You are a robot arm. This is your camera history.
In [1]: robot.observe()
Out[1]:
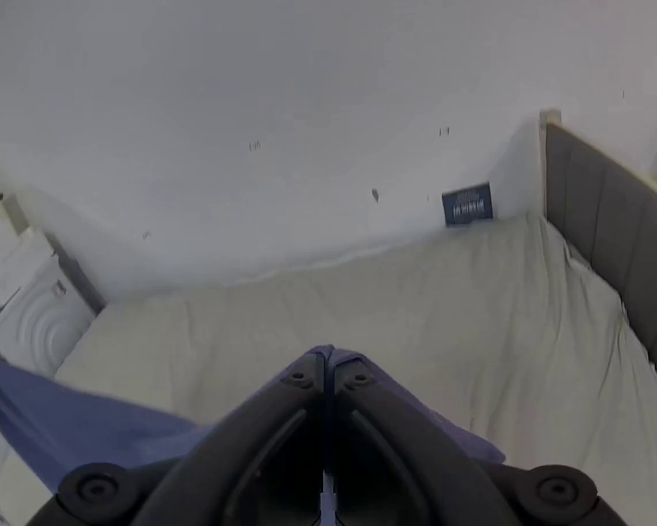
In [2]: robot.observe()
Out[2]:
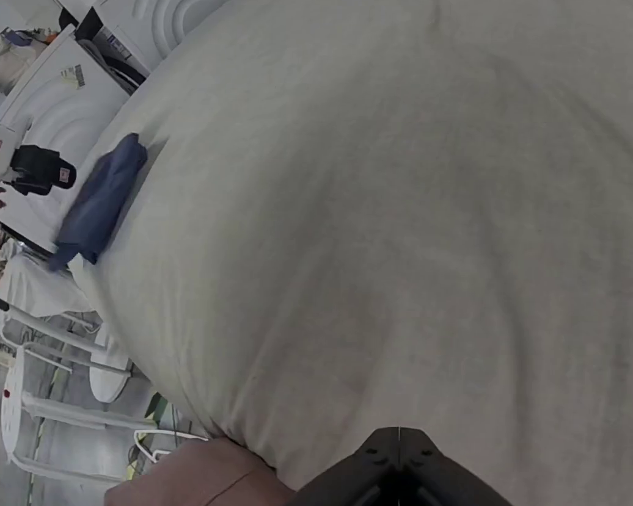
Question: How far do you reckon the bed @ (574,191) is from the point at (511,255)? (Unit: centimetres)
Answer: 5.2 centimetres

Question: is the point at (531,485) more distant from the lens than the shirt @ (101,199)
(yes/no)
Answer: no

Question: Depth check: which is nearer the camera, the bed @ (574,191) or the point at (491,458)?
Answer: the point at (491,458)

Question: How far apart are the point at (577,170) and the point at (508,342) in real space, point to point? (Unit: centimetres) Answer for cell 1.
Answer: 47.6 centimetres

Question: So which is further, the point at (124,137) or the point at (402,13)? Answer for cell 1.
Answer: the point at (124,137)

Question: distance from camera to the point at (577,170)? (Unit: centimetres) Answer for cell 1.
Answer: 66.1 centimetres

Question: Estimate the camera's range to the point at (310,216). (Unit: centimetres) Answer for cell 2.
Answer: 23.2 centimetres

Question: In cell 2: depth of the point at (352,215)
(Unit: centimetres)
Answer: 21.3 centimetres

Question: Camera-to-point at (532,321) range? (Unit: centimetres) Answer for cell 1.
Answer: 66.1 centimetres

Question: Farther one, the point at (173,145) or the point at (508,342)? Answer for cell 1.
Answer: the point at (173,145)

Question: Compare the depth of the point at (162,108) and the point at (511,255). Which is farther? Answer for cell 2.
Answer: the point at (162,108)

